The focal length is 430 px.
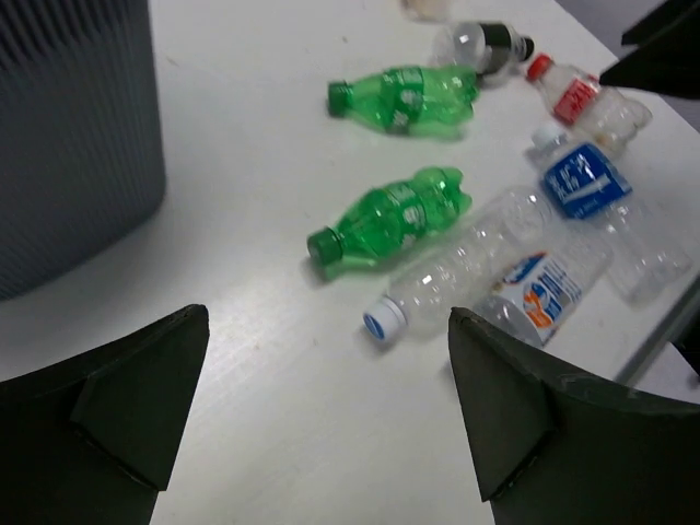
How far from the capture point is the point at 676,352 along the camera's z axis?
0.440 metres

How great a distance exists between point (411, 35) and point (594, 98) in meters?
0.239

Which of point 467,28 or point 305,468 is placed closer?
point 305,468

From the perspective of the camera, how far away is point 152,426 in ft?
0.355

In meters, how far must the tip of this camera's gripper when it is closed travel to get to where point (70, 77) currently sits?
0.176

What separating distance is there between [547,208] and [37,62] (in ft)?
1.549

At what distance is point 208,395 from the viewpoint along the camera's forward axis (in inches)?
12.89

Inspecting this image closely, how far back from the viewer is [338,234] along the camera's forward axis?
1.188 ft

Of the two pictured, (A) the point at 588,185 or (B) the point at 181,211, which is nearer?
(B) the point at 181,211

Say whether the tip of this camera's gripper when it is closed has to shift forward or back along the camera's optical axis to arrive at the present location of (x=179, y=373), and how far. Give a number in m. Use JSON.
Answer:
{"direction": "back", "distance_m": 0.024}

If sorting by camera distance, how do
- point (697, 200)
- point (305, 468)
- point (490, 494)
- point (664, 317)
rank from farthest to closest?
point (697, 200), point (664, 317), point (305, 468), point (490, 494)

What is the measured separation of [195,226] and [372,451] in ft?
0.790

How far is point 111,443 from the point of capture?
8.9cm

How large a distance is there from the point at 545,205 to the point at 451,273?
16.0 cm

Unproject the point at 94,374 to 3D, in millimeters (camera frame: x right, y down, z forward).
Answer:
(-49, 22, 85)

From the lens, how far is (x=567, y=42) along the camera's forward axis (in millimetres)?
625

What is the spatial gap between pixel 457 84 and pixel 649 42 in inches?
6.54

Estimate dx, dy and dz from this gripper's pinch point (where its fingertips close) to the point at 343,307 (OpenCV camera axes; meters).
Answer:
(0.007, 0.020, 0.231)

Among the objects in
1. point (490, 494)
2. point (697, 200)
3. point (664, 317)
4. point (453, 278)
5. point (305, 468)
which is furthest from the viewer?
point (697, 200)

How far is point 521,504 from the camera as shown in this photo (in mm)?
88

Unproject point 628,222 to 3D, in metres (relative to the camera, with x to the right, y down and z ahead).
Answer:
(0.340, -0.052, 0.505)

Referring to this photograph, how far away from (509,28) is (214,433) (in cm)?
53.4

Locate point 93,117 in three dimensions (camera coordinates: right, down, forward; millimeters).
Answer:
(-138, -83, 236)

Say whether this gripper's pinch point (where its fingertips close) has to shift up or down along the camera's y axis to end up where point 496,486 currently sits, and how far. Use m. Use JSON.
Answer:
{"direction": "down", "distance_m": 0.036}

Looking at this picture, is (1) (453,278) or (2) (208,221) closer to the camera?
(2) (208,221)

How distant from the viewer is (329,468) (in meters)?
0.327

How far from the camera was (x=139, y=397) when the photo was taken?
101 mm
